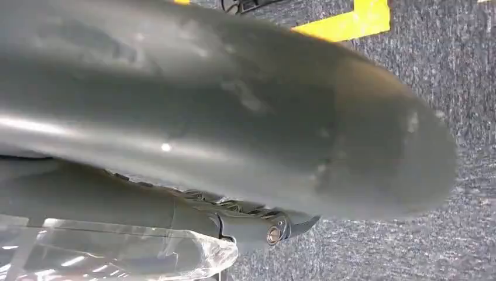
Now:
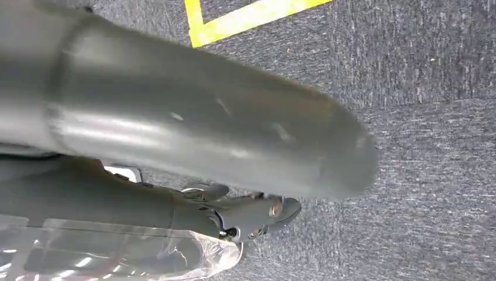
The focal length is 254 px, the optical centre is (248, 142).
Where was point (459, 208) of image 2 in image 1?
[435, 250]
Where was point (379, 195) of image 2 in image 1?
[359, 233]
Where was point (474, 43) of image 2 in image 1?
[443, 96]
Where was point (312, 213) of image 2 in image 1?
[293, 250]
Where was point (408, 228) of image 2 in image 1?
[387, 269]
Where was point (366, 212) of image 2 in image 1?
[346, 251]
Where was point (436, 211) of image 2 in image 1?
[413, 253]
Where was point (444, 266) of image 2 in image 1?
out of view
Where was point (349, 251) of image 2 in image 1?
out of view
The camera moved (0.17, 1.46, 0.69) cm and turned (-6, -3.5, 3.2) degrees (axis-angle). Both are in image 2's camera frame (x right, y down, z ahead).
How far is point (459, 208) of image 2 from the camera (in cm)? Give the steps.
Same point in image 1: (435, 250)
Lens distortion: small
Corrected for the turn = (435, 250) rotated by (6, 3.5, -3.2) degrees = (458, 213)
Parallax in y = 213 - 208 = 5 px, too small to triangulate
Depth ≈ 53.7 cm
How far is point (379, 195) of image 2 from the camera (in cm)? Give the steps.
Same point in image 1: (359, 233)
Lens distortion: small
Corrected for the turn = (359, 233) rotated by (6, 3.5, -3.2) degrees = (379, 199)
Parallax in y = 199 - 195 = 4 px, too small to triangulate
Depth ≈ 60.9 cm
